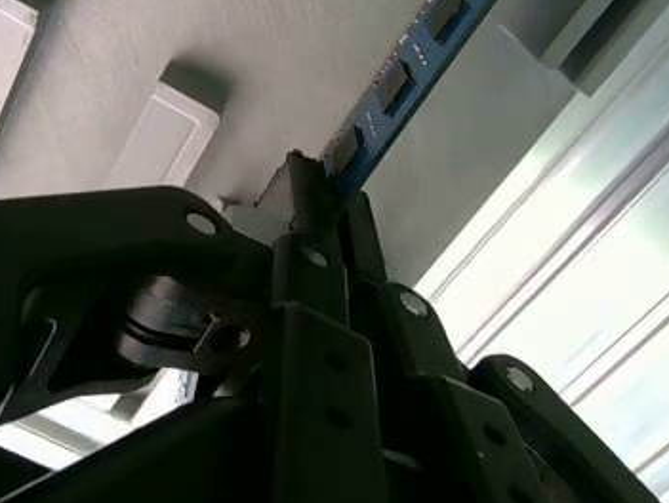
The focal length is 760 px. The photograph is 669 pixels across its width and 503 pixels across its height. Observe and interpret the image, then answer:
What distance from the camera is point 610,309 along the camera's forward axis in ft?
0.764

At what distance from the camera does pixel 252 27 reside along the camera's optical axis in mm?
179

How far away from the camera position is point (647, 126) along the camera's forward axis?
203 millimetres

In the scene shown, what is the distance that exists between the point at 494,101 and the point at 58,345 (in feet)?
0.428

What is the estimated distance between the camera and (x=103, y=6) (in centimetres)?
17.5

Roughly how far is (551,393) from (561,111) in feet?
0.303

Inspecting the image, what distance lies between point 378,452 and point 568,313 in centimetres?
16.4

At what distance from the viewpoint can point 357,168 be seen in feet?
0.492

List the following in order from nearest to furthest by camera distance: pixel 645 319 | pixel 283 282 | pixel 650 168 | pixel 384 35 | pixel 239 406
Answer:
1. pixel 239 406
2. pixel 283 282
3. pixel 384 35
4. pixel 650 168
5. pixel 645 319

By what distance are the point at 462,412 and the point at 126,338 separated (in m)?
0.048

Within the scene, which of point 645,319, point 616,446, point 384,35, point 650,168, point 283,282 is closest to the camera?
point 283,282

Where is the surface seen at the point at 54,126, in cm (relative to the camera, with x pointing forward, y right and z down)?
(19.0, -7.2, -3.2)

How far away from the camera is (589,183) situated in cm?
21.1

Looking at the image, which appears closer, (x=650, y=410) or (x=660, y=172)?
(x=660, y=172)

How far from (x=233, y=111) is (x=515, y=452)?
12.2 centimetres

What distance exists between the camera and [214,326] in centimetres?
10.9

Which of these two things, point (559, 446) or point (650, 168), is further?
point (650, 168)

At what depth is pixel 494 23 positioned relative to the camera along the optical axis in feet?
0.595

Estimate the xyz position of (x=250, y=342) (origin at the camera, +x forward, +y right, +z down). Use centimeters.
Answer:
(10.8, -1.2, 1.3)

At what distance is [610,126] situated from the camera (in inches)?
7.99

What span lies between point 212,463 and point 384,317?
0.171ft

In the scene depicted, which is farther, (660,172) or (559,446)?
(660,172)

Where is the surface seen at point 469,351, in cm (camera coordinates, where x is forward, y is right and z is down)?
(24.0, 4.2, 3.1)
